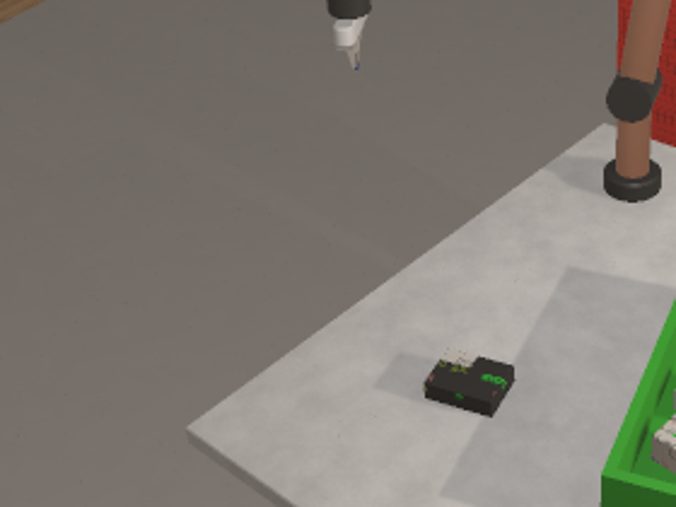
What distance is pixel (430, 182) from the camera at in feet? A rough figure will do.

roughly 10 ft

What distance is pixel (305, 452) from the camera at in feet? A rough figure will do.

roughly 4 ft

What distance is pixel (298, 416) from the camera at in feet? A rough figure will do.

roughly 5 ft

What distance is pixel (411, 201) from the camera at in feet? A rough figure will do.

roughly 9 ft

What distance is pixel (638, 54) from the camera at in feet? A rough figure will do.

roughly 5 ft

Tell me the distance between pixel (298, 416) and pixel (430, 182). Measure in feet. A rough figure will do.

roughly 5 ft

